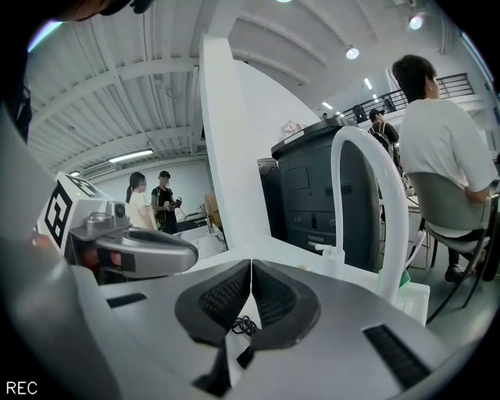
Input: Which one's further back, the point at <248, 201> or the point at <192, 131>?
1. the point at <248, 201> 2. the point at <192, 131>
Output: 2. the point at <192, 131>
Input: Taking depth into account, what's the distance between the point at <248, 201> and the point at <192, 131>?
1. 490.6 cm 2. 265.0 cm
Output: 2. 265.0 cm
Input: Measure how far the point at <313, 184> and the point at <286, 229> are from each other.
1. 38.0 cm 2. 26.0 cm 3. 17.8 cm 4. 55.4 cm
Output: 1. 38.0 cm
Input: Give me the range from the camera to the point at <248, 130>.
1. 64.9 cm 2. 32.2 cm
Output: 1. 64.9 cm
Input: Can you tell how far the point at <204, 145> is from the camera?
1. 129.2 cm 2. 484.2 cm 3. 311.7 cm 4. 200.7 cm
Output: 3. 311.7 cm
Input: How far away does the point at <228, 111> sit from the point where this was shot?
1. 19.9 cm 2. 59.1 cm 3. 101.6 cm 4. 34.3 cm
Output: 2. 59.1 cm
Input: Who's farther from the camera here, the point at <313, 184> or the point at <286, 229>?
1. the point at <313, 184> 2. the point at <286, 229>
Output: 2. the point at <286, 229>
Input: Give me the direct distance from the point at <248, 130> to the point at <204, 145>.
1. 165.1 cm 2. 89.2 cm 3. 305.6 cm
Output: 3. 305.6 cm
